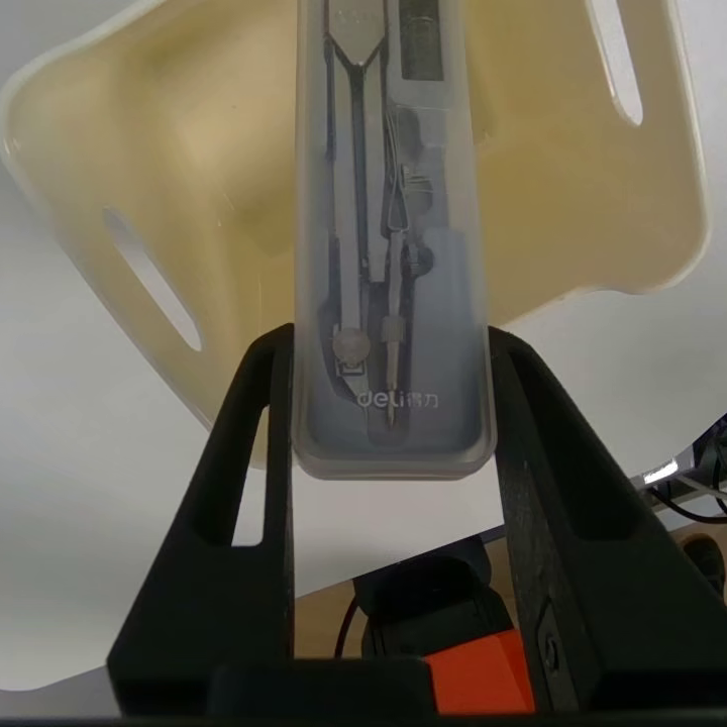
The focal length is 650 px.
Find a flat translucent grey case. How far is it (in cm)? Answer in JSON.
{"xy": [393, 253], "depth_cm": 11.7}
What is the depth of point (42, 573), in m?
0.34
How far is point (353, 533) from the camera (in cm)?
34.7
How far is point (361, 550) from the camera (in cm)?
35.4
